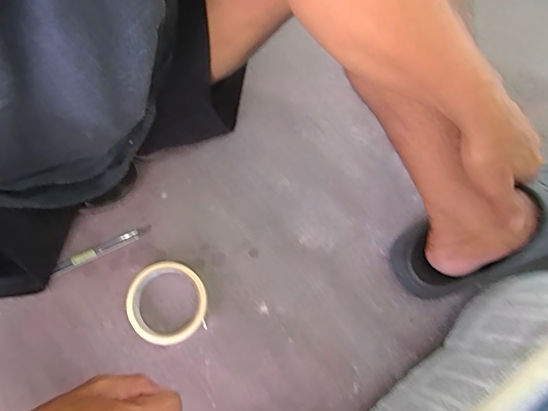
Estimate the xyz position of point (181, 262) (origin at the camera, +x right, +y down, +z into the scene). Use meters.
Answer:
(-0.116, 0.071, 0.475)

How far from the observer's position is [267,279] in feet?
1.600

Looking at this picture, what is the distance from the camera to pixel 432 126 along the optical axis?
38.5 cm

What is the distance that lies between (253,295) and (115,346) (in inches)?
7.01

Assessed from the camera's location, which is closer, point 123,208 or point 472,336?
point 472,336

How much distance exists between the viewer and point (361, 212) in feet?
1.712

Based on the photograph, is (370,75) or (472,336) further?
(472,336)

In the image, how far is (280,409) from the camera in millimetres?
451

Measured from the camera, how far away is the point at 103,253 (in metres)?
0.484

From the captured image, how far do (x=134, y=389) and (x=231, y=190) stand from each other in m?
0.269

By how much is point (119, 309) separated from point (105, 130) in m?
0.252

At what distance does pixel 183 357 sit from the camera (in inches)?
18.07

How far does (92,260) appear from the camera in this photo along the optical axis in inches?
18.87

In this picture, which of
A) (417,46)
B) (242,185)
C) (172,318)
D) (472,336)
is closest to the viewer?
(417,46)

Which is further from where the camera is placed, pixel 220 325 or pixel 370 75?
pixel 220 325

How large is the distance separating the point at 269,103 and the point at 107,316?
0.360m

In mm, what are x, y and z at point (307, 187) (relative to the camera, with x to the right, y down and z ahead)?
(46, -24, 526)

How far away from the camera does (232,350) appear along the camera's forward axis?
0.464 meters

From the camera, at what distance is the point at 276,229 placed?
20.01 inches

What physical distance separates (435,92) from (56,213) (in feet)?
1.397

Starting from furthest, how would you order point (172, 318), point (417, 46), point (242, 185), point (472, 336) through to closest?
point (242, 185), point (172, 318), point (472, 336), point (417, 46)

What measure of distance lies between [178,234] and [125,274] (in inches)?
3.22

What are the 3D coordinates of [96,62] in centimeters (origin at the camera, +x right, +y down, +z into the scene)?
(-12.0, -9.7, 25.5)
